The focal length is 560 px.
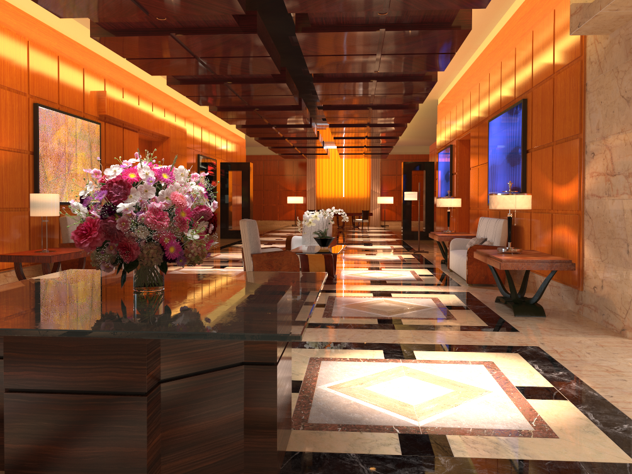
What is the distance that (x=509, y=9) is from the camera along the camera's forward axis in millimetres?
8490

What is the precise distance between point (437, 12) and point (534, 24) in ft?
5.59

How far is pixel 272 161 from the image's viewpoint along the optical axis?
2959 centimetres

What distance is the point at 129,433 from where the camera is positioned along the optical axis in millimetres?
1968

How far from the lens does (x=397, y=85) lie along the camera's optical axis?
9913 millimetres

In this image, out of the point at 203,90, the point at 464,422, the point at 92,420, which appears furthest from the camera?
the point at 203,90

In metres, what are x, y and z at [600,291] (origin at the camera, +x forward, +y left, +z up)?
(5.40, -2.74, -0.52)

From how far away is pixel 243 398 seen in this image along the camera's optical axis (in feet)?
7.68

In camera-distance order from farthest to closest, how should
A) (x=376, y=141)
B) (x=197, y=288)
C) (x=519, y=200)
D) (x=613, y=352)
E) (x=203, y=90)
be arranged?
(x=376, y=141) → (x=203, y=90) → (x=519, y=200) → (x=613, y=352) → (x=197, y=288)

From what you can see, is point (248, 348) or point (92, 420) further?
point (248, 348)

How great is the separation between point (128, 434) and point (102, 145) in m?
9.05

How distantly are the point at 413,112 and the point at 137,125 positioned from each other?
6.19 metres

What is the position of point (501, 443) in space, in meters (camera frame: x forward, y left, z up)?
(2.73, -0.89, -0.99)

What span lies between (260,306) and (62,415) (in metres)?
0.80

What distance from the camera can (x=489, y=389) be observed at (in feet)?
11.5

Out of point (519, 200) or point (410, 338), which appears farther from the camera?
point (519, 200)

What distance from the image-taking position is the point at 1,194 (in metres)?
7.23

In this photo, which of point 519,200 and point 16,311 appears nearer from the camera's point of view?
point 16,311

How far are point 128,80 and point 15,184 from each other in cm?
443

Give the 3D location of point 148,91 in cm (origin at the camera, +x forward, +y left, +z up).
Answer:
(1233, 373, 325)

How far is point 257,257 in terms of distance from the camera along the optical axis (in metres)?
6.44

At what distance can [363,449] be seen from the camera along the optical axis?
266cm

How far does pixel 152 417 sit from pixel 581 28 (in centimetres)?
489
